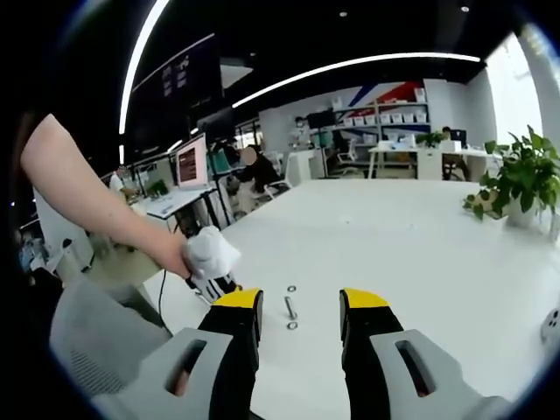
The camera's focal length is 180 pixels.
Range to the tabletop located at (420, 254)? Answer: 0.379 m
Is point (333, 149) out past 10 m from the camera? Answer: no
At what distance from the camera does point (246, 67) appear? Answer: 2.411 m
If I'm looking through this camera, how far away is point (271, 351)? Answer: 0.238 m
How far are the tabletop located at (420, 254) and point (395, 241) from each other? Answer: 0.091 m
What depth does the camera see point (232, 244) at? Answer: 0.626 m
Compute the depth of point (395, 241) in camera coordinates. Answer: 0.461 m
